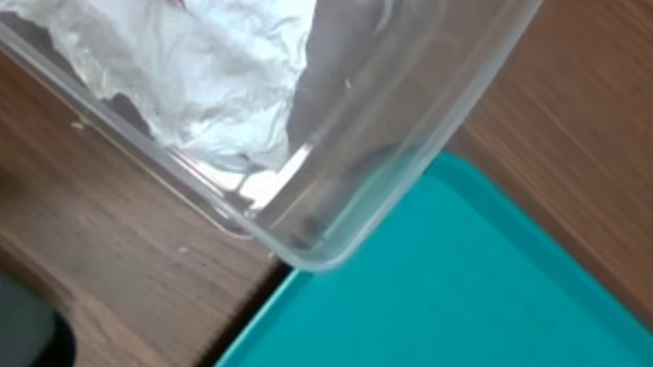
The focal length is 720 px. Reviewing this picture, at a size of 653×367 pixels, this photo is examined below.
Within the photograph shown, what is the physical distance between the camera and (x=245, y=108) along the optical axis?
14.51 inches

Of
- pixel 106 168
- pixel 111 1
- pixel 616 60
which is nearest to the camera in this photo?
pixel 111 1

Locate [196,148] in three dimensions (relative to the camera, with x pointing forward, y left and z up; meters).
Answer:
(0.365, 0.068, 0.018)

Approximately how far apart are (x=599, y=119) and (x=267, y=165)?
224 mm

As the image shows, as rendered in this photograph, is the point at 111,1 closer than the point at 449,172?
Yes

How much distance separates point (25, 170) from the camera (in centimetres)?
35.2

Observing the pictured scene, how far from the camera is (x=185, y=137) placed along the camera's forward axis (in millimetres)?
358

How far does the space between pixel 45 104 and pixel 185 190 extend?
0.287 feet

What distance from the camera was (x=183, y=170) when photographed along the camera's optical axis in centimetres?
36.6

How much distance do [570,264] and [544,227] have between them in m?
0.027

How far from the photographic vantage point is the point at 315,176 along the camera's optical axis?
1.322 ft

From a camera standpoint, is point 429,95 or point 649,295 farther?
point 649,295

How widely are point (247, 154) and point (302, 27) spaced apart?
74 millimetres

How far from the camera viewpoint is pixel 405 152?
0.326m

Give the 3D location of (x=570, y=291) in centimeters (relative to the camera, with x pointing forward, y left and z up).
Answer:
(47.8, -15.0, -6.7)

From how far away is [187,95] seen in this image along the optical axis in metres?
0.355

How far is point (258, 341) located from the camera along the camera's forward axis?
1.334ft

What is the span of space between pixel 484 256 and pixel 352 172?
0.359ft

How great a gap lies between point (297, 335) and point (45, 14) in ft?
0.735

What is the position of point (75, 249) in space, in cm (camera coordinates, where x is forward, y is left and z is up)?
(36.6, 13.3, -3.5)

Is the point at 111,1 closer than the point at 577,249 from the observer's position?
Yes

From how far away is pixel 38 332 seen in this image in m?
0.360

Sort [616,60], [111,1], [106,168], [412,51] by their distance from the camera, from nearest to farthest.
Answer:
[111,1], [106,168], [412,51], [616,60]
